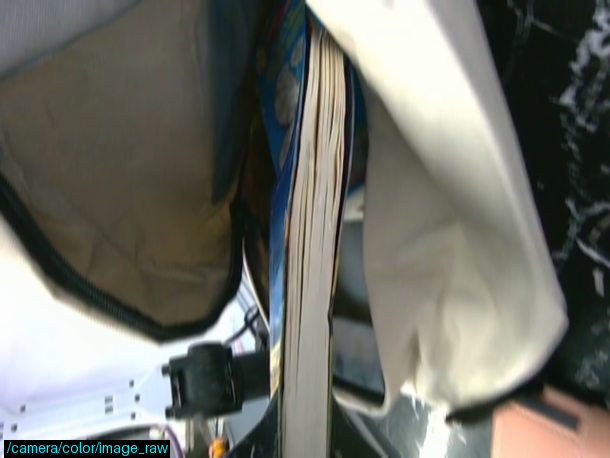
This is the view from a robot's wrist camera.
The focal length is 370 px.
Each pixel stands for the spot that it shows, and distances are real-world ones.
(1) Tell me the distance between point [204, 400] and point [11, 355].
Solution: 23.7 centimeters
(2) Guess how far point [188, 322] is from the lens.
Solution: 26.6 centimeters
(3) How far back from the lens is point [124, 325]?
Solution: 22.2 centimeters
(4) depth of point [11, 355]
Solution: 44.5 centimeters
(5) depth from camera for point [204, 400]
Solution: 46.3 centimeters
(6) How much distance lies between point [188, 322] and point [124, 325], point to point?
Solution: 5.1 centimeters
